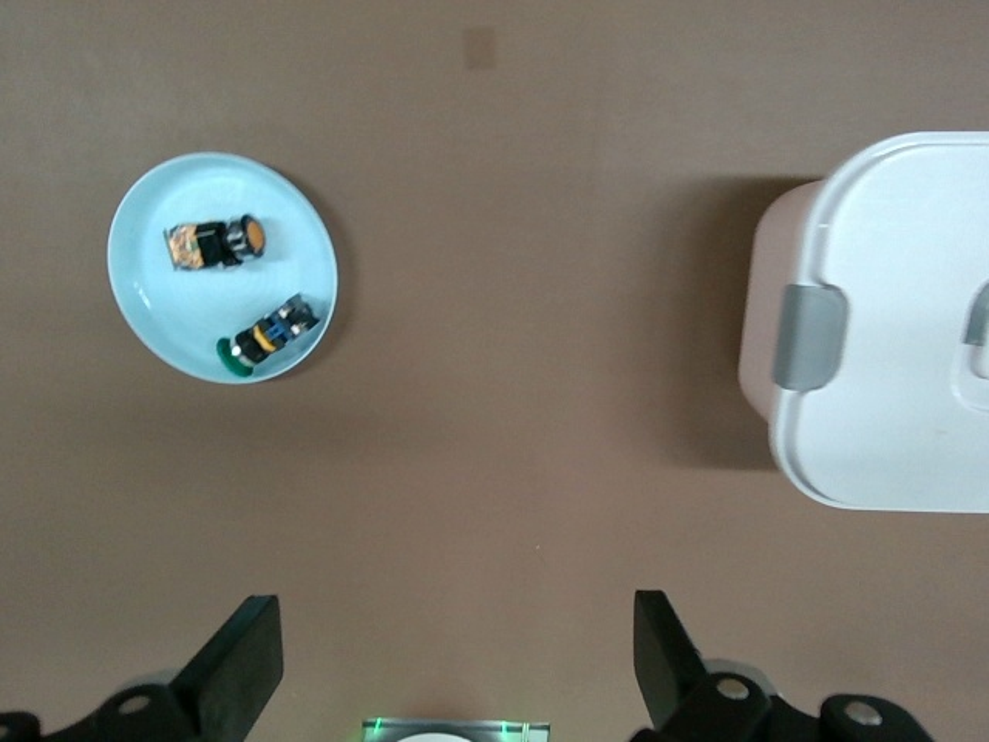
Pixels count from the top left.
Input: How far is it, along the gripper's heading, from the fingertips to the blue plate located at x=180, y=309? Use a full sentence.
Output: The blue plate located at x=180, y=309 lies ahead of the gripper tips, along the gripper axis, by 35.0 centimeters.
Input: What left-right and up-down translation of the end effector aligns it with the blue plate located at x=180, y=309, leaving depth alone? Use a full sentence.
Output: You point straight at the blue plate located at x=180, y=309 after moving 26.1 centimeters left and 8.9 centimeters up.
